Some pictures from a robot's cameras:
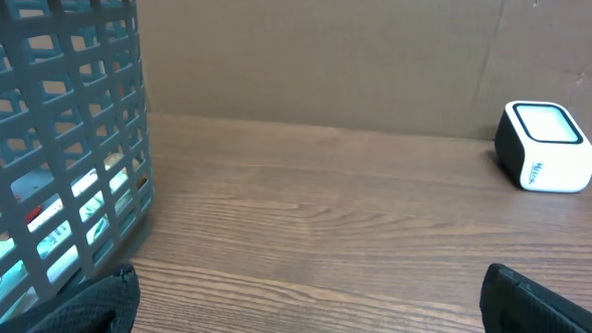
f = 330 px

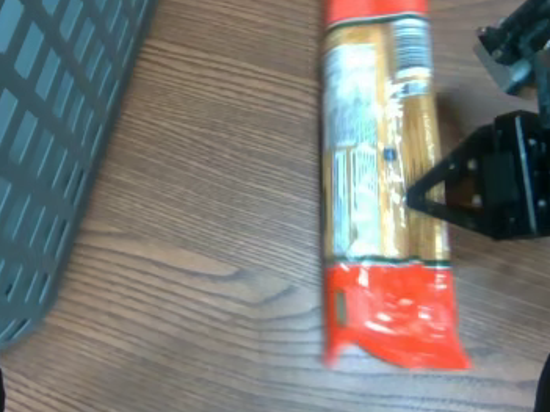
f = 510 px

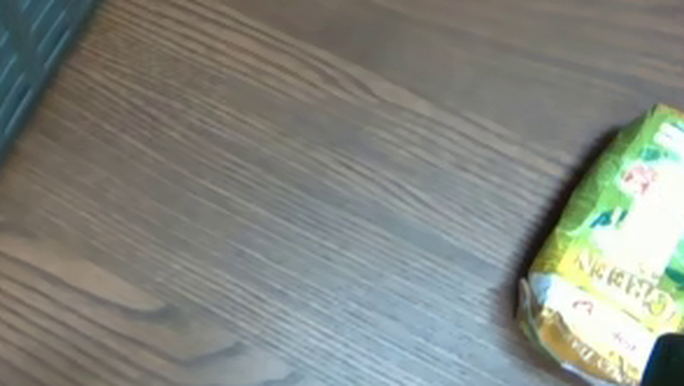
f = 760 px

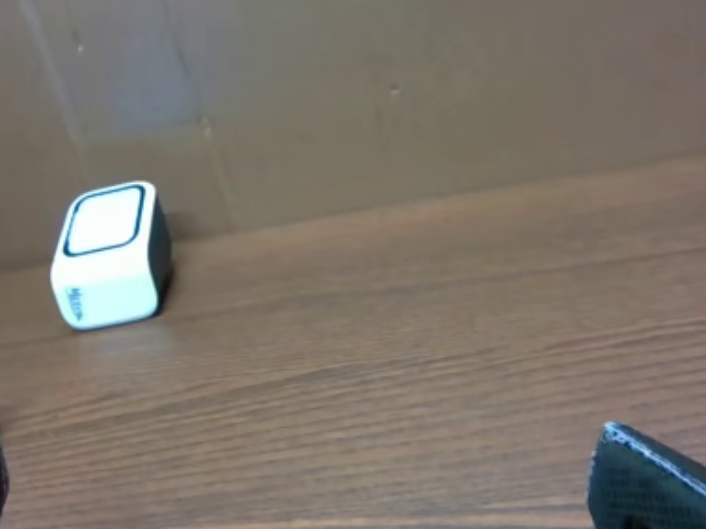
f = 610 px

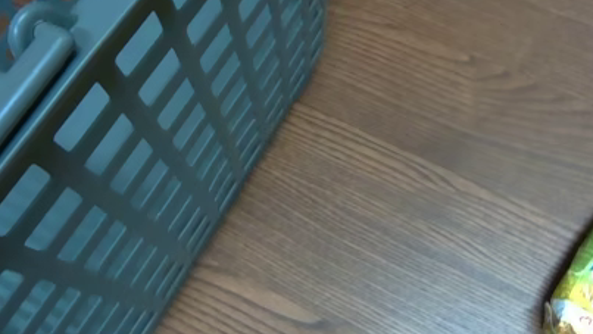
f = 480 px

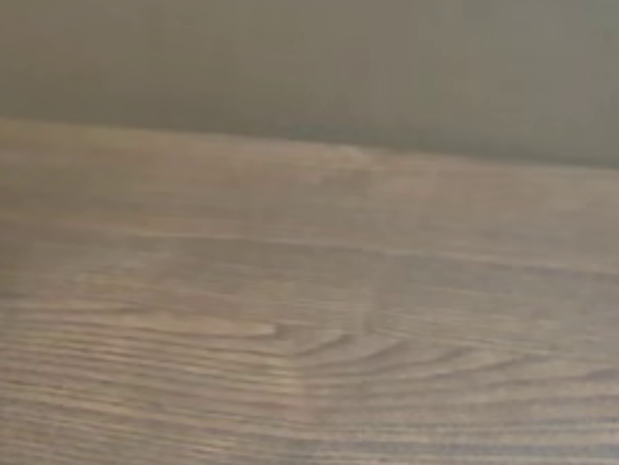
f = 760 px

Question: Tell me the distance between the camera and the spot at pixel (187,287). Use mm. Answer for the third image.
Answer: 380 mm

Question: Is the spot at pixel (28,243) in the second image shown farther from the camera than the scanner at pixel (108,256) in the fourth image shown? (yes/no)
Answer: No

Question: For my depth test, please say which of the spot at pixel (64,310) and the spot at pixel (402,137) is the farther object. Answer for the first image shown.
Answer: The spot at pixel (402,137)

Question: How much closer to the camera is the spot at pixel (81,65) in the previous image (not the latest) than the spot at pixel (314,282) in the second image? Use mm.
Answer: 205 mm

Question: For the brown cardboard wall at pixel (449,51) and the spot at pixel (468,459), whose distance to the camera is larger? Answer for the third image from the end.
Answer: The brown cardboard wall at pixel (449,51)

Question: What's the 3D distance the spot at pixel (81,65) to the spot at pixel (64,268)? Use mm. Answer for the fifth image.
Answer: 110 mm

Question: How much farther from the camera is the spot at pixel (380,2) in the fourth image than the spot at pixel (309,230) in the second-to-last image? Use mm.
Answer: 143 mm

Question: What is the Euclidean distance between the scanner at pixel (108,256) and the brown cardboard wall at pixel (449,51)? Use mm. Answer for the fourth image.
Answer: 362 mm

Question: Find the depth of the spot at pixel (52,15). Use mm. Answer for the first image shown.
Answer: 191 mm

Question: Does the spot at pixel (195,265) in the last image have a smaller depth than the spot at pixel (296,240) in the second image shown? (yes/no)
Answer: No

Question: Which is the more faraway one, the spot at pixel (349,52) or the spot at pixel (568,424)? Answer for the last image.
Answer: The spot at pixel (349,52)

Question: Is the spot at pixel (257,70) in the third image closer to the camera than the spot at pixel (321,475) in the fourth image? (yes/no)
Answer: No

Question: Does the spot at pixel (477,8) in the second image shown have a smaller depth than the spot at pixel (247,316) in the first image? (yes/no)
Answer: No

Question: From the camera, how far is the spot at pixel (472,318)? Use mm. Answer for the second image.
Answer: 354 mm

